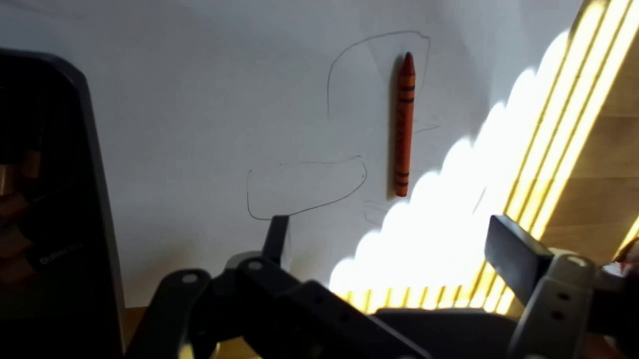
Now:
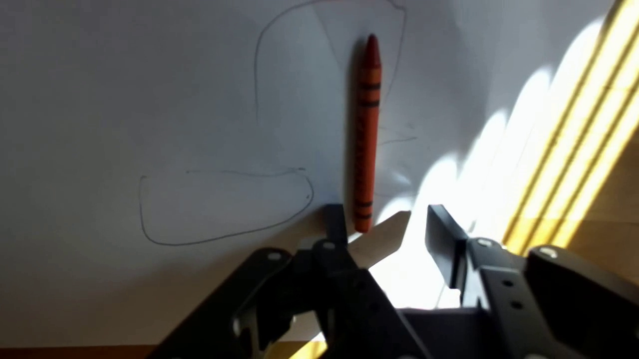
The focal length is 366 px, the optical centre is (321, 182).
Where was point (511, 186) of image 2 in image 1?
[511, 156]
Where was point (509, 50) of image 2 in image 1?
[503, 57]
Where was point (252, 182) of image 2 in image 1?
[324, 168]
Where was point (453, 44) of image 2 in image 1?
[462, 57]
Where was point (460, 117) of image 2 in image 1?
[470, 108]
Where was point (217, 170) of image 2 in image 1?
[300, 161]
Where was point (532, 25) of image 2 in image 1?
[518, 38]
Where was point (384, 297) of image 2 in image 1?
on the gripper
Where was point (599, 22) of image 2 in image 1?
[566, 31]
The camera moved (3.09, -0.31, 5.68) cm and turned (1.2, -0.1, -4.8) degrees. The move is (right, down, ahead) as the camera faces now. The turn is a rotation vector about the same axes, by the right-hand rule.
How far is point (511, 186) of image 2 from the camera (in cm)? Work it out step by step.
In image 1: (511, 156)
Lens distortion: small
Without the rotation = (511, 156) rotated by (-1.2, 0.1, 4.8) degrees = (513, 180)
Shift in y = 180 - 186 = -6 px, too small to triangulate
Depth by eye ≈ 18.1 cm
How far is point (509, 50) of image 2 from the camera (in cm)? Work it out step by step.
In image 1: (503, 57)
Lens distortion: small
Without the rotation = (503, 57) rotated by (-1.2, 0.1, 4.8) degrees = (512, 81)
Shift in y = 81 - 50 = 31 px
Pixels from centre = 81 - 182 = -101 px
Depth = (focal length * move down - pixels from centre * move ahead) / shift = (366 * (-0.31) - (-101) * 5.68) / 31 = (-113.46 - (-573.68)) / 31 = 460.22 / 31 = 14.8 cm
